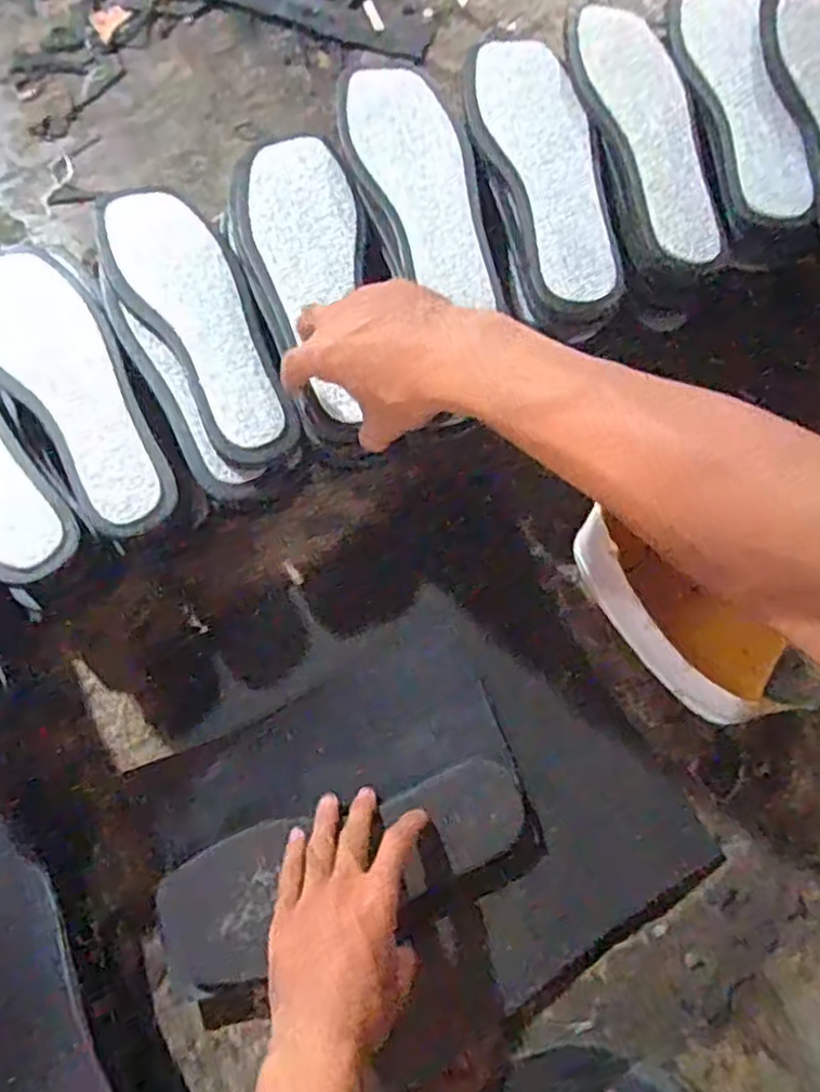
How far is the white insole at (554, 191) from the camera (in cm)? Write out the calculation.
Edge pixels: (494, 40), (603, 313)
True size ~ 22.0 cm
Apparent size = sqrt((603 - 494)**2 + (313 - 40)**2) = 294 px
Focal length ~ 730 px
Depth = focal length * true size / apparent size = 730 * 22.0 / 294 = 54.6 cm
